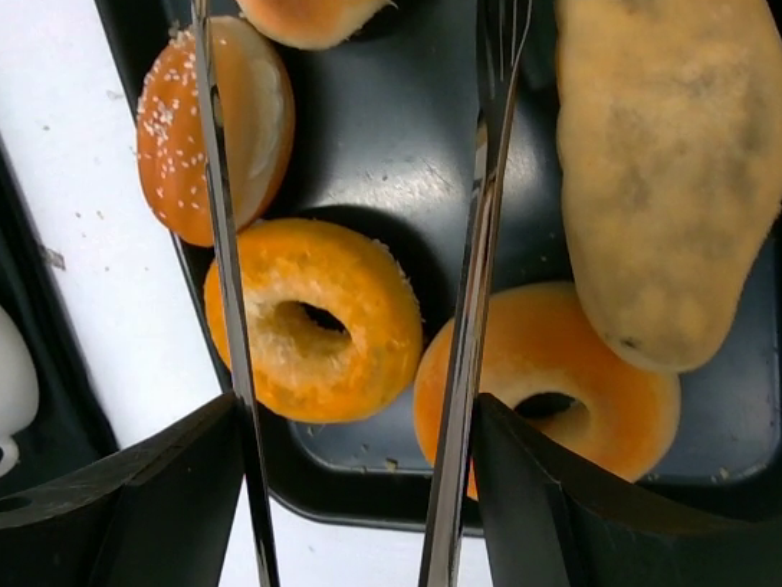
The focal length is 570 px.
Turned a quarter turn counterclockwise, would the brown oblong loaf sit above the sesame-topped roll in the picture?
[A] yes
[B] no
A
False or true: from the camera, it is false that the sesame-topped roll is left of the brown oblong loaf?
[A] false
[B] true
A
